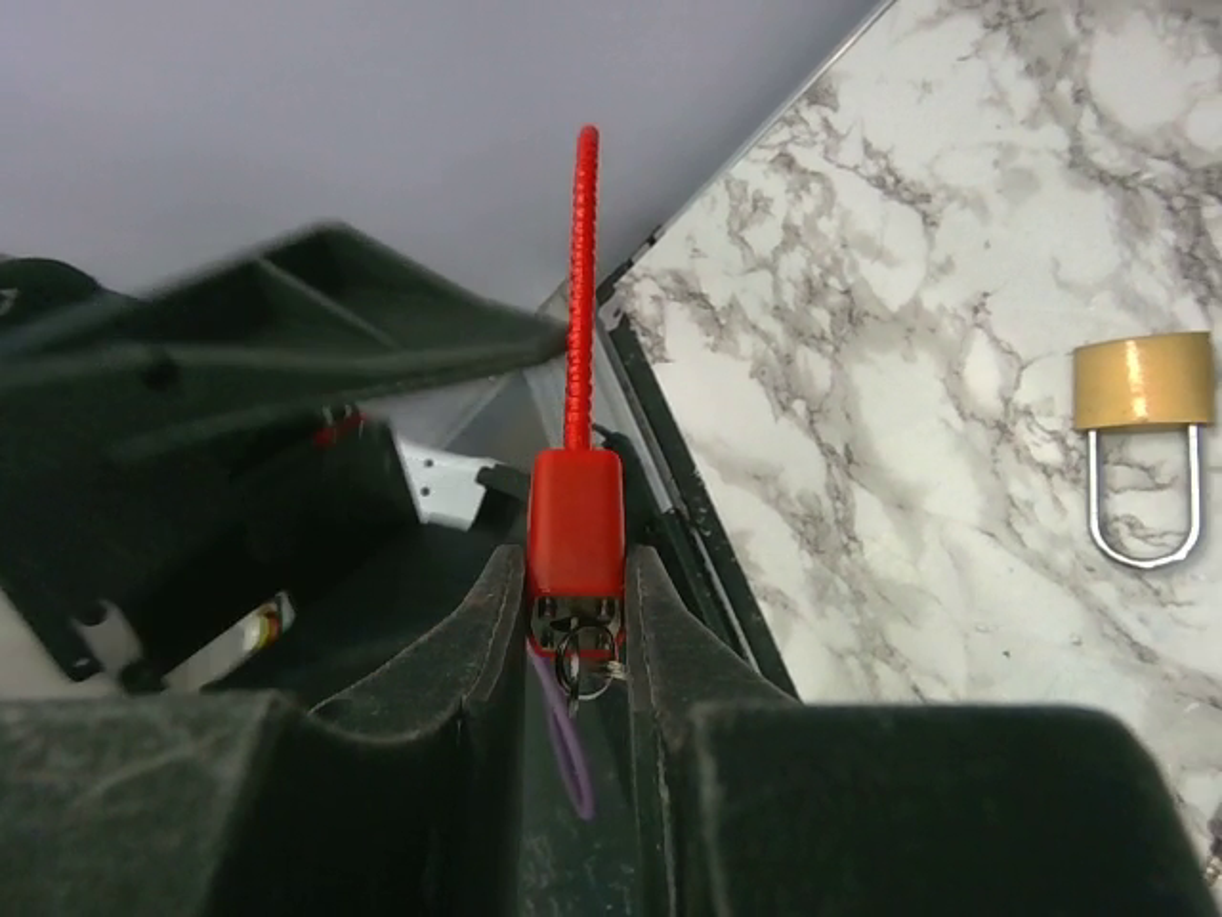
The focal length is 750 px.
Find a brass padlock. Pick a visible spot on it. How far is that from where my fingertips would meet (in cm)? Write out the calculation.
Where the fingertips would meet: pixel (585, 562), depth ≈ 14.9 cm
Brass padlock: pixel (1135, 383), depth ≈ 36.1 cm
Ahead = object depth - fingertip depth = 36.1 - 14.9 = 21.2 cm
Right of the fingertips ≈ 25.9 cm
Down from the fingertips ≈ -5.8 cm
Distance = √(ahead² + right² + down²) = √(21.2² + 25.9² + (-5.8)²) = 34.0 cm
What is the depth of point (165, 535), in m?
0.179
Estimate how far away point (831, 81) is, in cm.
56.7
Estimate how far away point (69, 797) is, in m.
0.032
